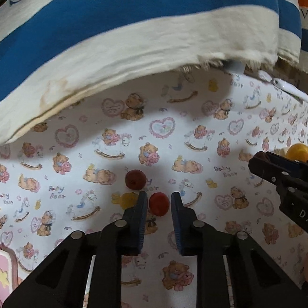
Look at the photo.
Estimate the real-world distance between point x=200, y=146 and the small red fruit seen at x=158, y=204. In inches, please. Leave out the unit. 4.8
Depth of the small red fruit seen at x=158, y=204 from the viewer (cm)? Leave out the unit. 15.1
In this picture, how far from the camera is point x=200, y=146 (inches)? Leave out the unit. 8.9
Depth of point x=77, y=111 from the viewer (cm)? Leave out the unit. 15.8
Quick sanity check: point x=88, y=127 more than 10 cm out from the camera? Yes
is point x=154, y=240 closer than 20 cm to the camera Yes
